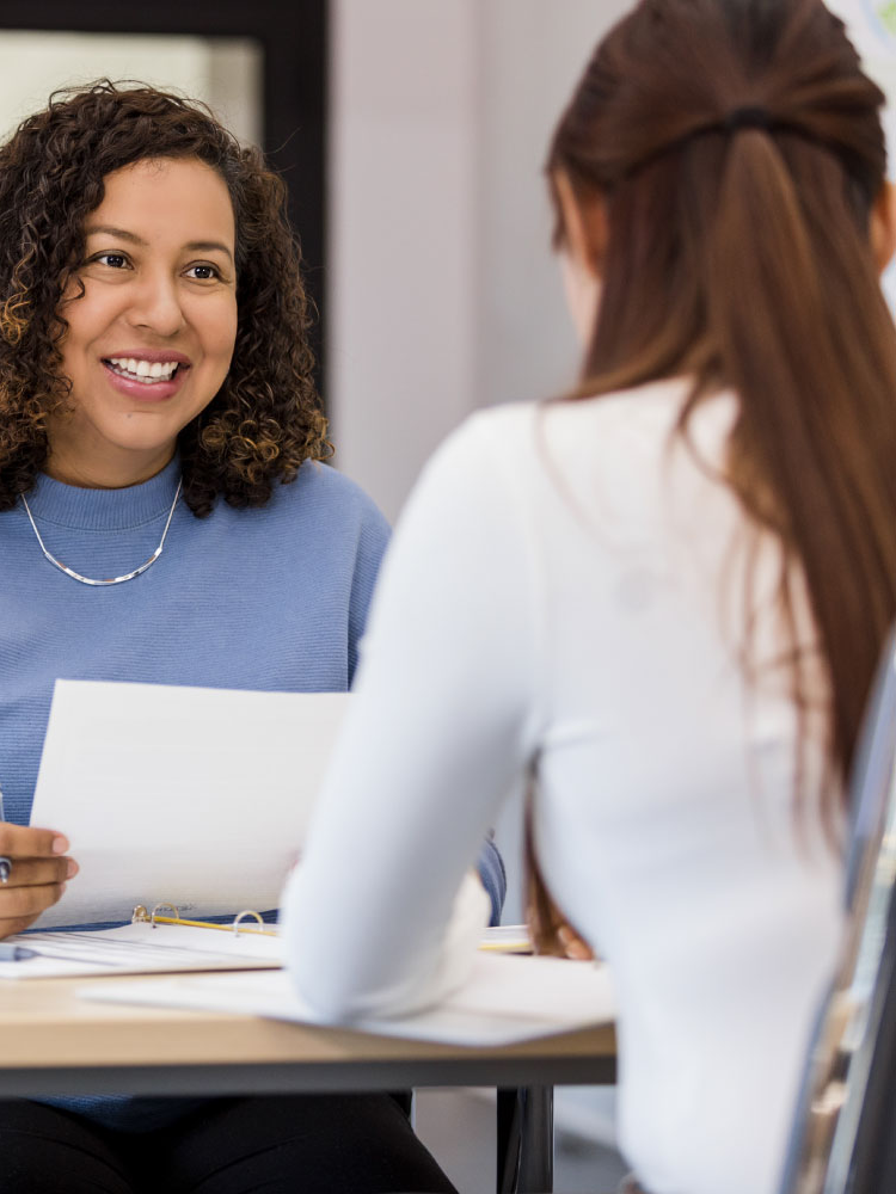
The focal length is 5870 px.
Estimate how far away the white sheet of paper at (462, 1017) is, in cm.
335.6
